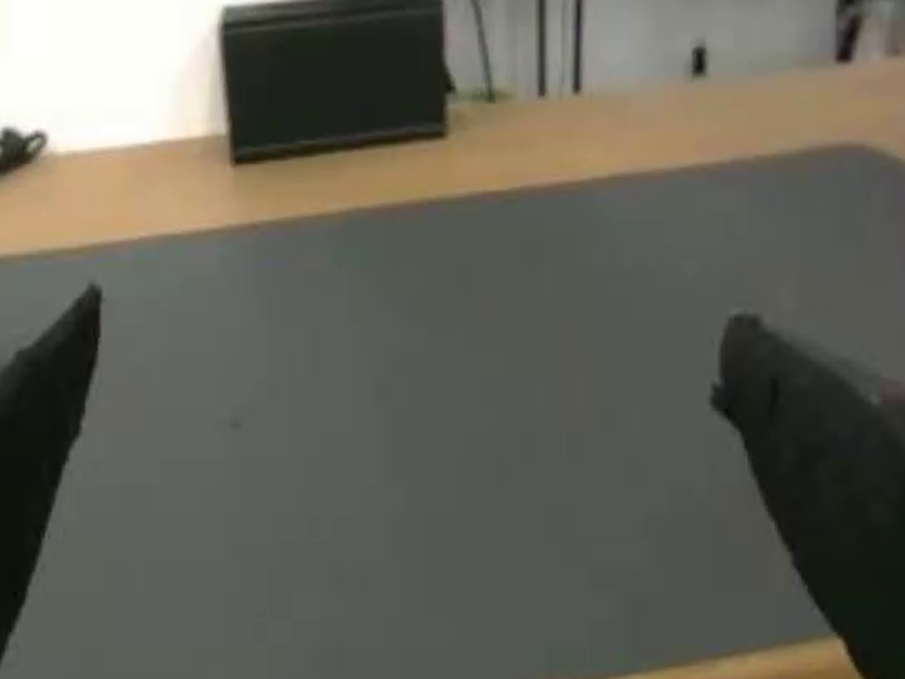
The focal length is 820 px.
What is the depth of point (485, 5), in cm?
291.2
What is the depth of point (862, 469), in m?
0.096
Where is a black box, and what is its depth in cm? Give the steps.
Pixel: (338, 72)
Endpoints: (226, 85), (444, 64)
Size in pixels = √((444 - 226)² + (85 - 64)²) = 219 px
Actual size ≈ 19.4 cm
Depth = focal length × actual size / size in pixels = 820 × 19.4 / 219 = 72.6 cm
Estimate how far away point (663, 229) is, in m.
0.526
